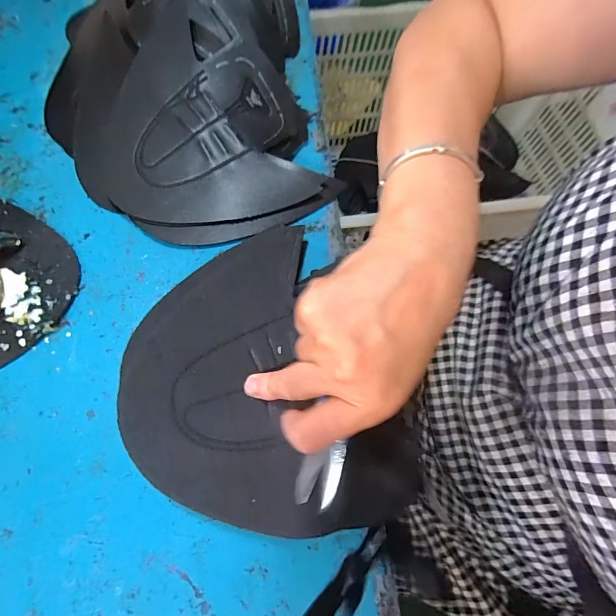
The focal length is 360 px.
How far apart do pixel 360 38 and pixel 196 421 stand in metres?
0.732

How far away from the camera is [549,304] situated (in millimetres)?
203

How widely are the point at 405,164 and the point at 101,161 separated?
282 millimetres

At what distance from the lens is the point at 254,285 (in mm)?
265

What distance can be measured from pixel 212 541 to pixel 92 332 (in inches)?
7.02

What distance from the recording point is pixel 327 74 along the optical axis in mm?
724

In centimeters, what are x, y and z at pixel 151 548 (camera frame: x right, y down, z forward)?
(-10.4, 15.7, 22.8)

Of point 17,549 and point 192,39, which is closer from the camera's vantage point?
point 17,549

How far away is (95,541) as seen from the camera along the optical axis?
0.742 ft

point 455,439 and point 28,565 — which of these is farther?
point 455,439

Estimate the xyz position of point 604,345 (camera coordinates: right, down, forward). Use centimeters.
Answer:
(12.9, 1.6, 17.2)

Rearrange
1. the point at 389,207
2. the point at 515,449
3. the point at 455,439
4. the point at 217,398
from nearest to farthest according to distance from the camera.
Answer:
the point at 389,207 < the point at 217,398 < the point at 515,449 < the point at 455,439

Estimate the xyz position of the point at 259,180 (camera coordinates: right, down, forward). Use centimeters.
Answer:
(-4.7, -11.5, 32.6)

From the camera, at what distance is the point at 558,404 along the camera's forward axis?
0.201 meters

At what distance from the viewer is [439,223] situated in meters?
0.190

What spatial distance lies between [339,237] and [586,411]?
213 mm

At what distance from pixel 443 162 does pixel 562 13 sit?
110 mm

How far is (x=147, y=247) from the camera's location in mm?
306

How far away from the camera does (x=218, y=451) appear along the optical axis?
22.4cm

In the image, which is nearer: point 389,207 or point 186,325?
point 389,207

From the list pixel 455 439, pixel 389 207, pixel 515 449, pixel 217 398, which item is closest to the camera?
pixel 389 207

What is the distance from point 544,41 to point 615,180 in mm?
97

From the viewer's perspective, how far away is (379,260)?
18.3 centimetres
